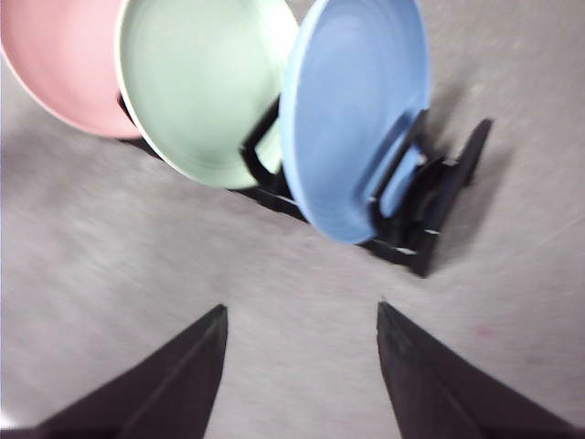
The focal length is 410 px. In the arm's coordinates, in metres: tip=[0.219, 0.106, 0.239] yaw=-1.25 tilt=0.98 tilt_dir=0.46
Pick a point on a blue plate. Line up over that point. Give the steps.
Blue plate: at (356, 89)
Where the gripper would land: (358, 424)
Offset right in the picture ≈ 0.023 m
Offset up in the picture ≈ 0.225 m
Picture right, in the arm's axes = (cos(yaw), sin(yaw)) = (cos(-1.25), sin(-1.25)) = (0.315, -0.949)
Picture up, in the arm's axes = (-sin(yaw), cos(yaw)) = (0.949, 0.315)
Move = offset right · picture right + offset up · picture up = 0.023 · (0.315, -0.949) + 0.225 · (0.949, 0.315) = (0.221, 0.049) m
Target = tip + move = (0.219, 0.106) + (0.221, 0.049) = (0.440, 0.155) m
Distance to move = √(0.221² + 0.049²) = 0.226 m
Lined up before the move (within 0.02 m)? 0.226 ≥ 0.02, so no
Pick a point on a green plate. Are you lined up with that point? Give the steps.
Green plate: at (199, 63)
Where the gripper would land: (358, 424)
Offset right in the picture ≈ -0.113 m
Offset up in the picture ≈ 0.277 m
Picture right, in the arm's axes = (cos(yaw), sin(yaw)) = (cos(-1.25), sin(-1.25)) = (0.315, -0.949)
Picture up, in the arm's axes = (-sin(yaw), cos(yaw)) = (0.949, 0.315)
Move = offset right · picture right + offset up · picture up = -0.113 · (0.315, -0.949) + 0.277 · (0.949, 0.315) = (0.227, 0.194) m
Target = tip + move = (0.219, 0.106) + (0.227, 0.194) = (0.446, 0.300) m
Distance to move = √(0.227² + 0.194²) = 0.299 m
Lined up (within 0.02 m)? 0.299 ≥ 0.02, so no
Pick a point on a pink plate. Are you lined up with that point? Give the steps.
Pink plate: at (58, 41)
Where the gripper would land: (358, 424)
Offset right in the picture ≈ -0.268 m
Offset up in the picture ≈ 0.336 m
Picture right, in the arm's axes = (cos(yaw), sin(yaw)) = (cos(-1.25), sin(-1.25)) = (0.315, -0.949)
Picture up, in the arm's axes = (-sin(yaw), cos(yaw)) = (0.949, 0.315)
Move = offset right · picture right + offset up · picture up = -0.268 · (0.315, -0.949) + 0.336 · (0.949, 0.315) = (0.234, 0.360) m
Target = tip + move = (0.219, 0.106) + (0.234, 0.360) = (0.453, 0.466) m
Distance to move = √(0.234² + 0.360²) = 0.429 m
Lined up (within 0.02 m)? 0.429 ≥ 0.02, so no
